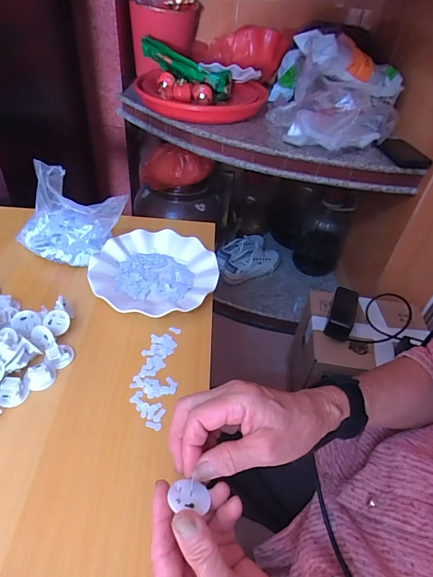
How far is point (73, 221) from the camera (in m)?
0.502
